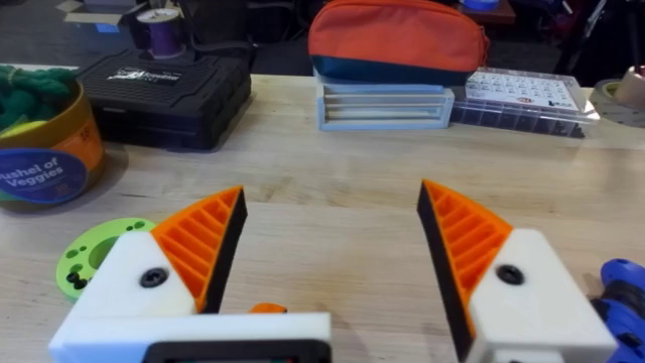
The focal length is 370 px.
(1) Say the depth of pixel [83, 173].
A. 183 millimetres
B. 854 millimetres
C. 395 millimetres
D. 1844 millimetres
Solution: C
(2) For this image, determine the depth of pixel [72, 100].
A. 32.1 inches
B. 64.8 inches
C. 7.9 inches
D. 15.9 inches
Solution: D
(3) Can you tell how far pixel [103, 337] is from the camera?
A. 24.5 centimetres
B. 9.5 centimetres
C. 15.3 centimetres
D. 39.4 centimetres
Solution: B
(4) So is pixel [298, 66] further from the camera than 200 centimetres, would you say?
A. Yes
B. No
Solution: B
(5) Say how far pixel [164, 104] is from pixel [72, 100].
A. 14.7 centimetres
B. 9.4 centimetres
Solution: B
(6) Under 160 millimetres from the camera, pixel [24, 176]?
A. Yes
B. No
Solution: B
